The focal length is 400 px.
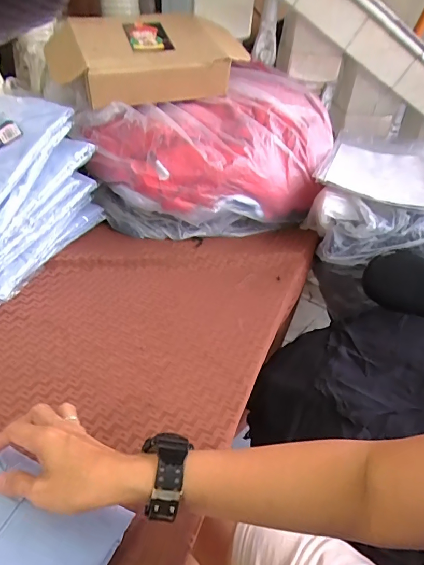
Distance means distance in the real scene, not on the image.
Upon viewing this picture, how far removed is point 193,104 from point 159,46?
0.120m

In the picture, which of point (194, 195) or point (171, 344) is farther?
point (194, 195)

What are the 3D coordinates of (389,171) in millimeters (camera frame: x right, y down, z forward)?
(382, -240, 857)

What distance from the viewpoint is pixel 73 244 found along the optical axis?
2.561ft

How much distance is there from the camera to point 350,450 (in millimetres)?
349

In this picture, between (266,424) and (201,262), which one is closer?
(266,424)

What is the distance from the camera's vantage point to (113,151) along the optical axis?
731 mm

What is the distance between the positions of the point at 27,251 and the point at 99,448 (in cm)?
41.2

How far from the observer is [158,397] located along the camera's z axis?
54.1 cm

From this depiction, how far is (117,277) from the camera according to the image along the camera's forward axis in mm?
743

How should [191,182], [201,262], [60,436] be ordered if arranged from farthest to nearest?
[201,262] > [191,182] > [60,436]

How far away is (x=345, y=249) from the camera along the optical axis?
2.568ft

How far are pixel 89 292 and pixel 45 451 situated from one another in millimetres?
387

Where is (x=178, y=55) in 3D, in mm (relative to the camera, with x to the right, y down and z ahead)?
(-63, -428, 747)

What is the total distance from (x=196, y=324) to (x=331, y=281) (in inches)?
13.32

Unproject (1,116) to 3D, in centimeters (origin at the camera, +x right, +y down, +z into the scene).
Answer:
(-35.1, -27.7, 66.2)

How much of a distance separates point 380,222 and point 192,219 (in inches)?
13.94

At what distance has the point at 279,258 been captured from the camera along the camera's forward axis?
2.638ft

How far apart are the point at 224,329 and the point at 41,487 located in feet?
1.207

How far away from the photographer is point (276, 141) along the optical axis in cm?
76.6

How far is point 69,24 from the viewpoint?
0.743 m

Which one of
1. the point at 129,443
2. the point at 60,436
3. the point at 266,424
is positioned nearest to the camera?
the point at 60,436

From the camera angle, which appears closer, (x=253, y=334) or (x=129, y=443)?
(x=129, y=443)
